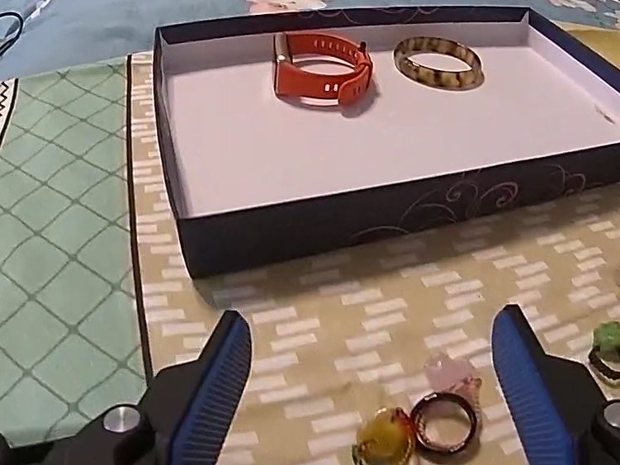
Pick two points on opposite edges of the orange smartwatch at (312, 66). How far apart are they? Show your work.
True size ≈ 5.7 cm
Edge pixels: (274, 61), (372, 74)
Size in the image = sqrt((372 - 274)^2 + (74 - 61)^2) = 99 px
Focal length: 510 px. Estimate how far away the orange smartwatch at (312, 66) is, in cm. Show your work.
Depth = focal length * true size / size in the image = 510 * 5.7 / 99 = 29.4 cm
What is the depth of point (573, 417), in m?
0.075
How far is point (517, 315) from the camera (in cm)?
11.1
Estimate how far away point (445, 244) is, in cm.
22.1
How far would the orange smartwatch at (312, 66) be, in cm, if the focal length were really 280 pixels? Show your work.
Depth = focal length * true size / size in the image = 280 * 5.7 / 99 = 16.1 cm
